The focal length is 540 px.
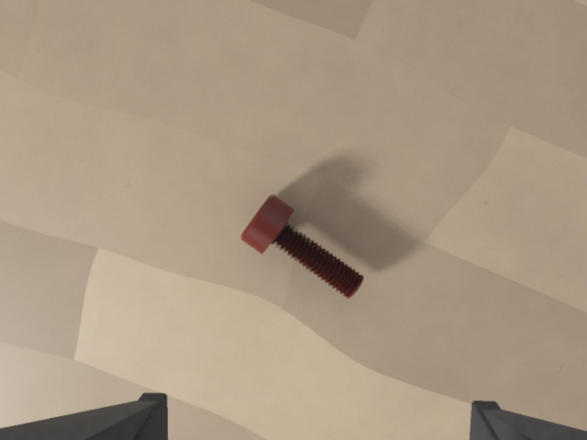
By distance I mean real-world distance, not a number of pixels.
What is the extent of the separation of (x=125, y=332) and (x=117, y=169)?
7.2 cm

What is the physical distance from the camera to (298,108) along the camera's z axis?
8.85 inches

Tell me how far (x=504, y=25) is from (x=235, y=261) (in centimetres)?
14.8

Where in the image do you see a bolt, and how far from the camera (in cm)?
(298, 246), 21.7 cm

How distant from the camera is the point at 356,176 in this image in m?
0.228

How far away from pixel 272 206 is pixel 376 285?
2.36 inches

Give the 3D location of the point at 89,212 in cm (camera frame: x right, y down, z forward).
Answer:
(-8.7, -0.3, 23.6)

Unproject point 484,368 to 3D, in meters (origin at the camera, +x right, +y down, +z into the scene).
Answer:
(0.085, 0.067, 0.238)

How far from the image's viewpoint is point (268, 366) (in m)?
0.243

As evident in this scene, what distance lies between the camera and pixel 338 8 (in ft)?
0.715

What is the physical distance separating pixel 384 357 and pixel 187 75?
14.7 cm

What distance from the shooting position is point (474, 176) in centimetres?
22.5

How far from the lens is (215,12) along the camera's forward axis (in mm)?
221

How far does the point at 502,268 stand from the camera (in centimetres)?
23.0

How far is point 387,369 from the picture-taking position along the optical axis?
240 millimetres
